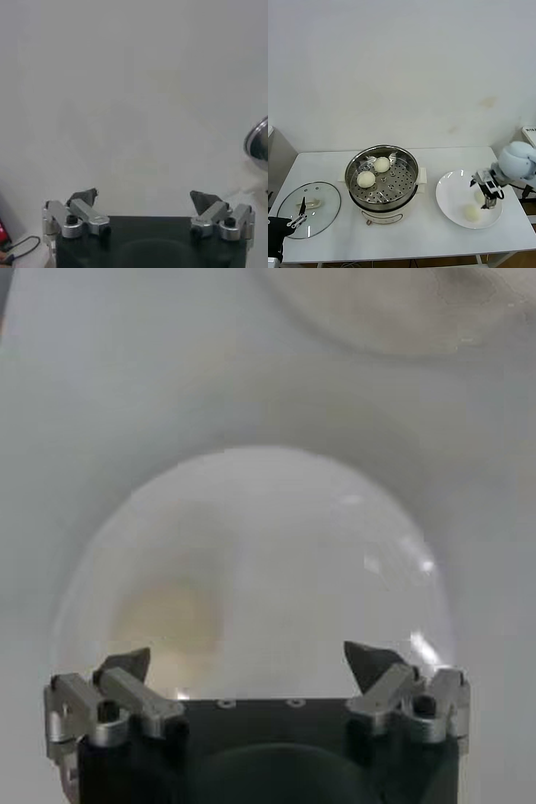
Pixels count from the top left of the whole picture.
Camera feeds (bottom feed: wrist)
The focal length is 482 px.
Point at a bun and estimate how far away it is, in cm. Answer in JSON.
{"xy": [173, 625], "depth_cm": 36.4}
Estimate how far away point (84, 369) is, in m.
0.352
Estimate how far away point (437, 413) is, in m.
0.414
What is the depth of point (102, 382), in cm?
35.5
